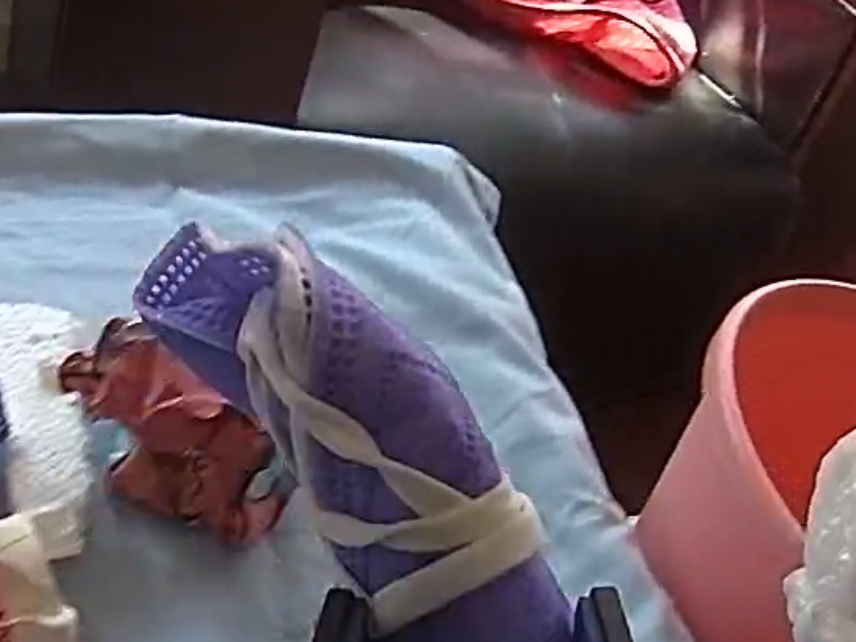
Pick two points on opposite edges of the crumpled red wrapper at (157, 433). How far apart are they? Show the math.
Physical span ≈ 7.5 cm
Edge pixels: (66, 356), (270, 529)
Apparent span = √((270 − 66)² + (529 − 356)²) = 267 px
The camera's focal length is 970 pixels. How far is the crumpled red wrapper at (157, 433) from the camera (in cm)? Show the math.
Distance from the camera = focal length × physical span ÷ apparent span = 970 × 7.5 ÷ 267 = 27.2 cm
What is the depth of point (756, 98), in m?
1.00
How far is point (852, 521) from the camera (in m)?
0.18
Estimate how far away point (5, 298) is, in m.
0.31
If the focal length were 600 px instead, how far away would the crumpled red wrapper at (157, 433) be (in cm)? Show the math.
Distance from the camera = focal length × physical span ÷ apparent span = 600 × 7.5 ÷ 267 = 16.9 cm
